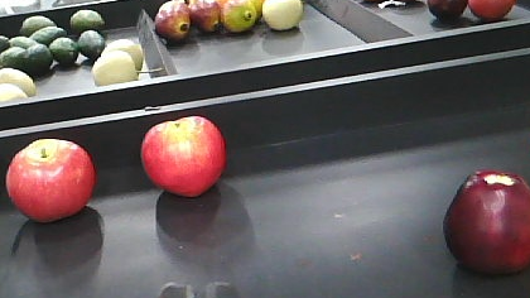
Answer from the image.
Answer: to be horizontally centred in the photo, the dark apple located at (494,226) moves left.
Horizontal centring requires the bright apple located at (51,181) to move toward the right.
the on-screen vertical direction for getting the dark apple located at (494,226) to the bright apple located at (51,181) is up
